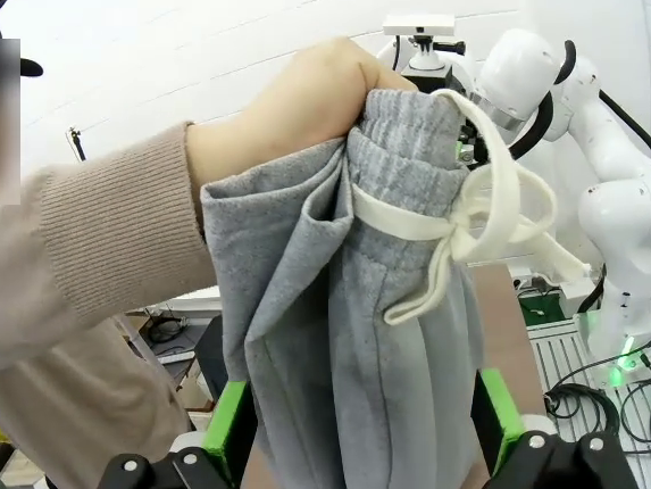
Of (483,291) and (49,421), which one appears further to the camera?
(483,291)

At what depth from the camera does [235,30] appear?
1685mm

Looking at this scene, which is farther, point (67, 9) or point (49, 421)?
point (67, 9)

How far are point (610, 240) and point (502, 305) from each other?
28.1 centimetres

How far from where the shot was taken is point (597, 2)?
1258 mm

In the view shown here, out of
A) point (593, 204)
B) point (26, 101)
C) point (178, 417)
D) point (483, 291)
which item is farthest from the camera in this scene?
point (26, 101)

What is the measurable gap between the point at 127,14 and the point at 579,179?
2322 millimetres

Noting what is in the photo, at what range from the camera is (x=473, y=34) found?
1.51 meters

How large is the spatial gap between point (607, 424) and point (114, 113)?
241.8cm

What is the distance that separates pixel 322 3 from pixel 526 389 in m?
1.65

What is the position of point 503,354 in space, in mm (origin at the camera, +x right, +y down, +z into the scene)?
(320, 195, 673)

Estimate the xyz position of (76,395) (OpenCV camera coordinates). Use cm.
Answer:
(-35.4, 21.4, 48.3)

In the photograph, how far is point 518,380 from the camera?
616mm

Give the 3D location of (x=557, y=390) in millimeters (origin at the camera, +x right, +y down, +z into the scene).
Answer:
(468, 292, 701)

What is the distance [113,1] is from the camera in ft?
5.42

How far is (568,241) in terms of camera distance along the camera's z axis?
1.79 m

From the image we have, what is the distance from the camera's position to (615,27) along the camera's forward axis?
1.28 m

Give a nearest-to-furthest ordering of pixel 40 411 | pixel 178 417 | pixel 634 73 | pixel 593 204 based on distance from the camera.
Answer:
pixel 40 411
pixel 593 204
pixel 178 417
pixel 634 73

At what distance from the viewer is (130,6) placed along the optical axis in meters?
1.66

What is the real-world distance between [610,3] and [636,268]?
143.6cm

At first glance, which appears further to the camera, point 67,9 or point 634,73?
point 67,9

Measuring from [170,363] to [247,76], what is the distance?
161.6 cm

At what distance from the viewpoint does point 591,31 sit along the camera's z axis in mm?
1331
